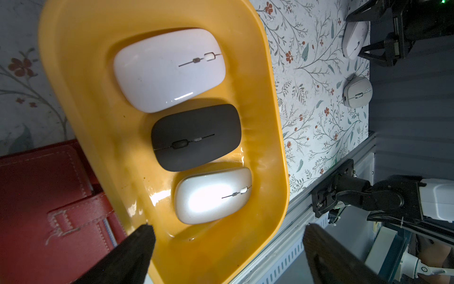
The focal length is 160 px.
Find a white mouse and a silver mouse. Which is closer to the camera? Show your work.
White mouse: at (171, 66), depth ≈ 14.3 cm
Silver mouse: at (211, 194), depth ≈ 18.2 cm
Compare the depths: 14.3 < 18.2
Closer to the camera: white mouse
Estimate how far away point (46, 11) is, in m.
0.08
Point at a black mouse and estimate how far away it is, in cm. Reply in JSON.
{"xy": [197, 135], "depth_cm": 16.3}
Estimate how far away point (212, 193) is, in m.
0.18
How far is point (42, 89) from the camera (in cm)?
12.1
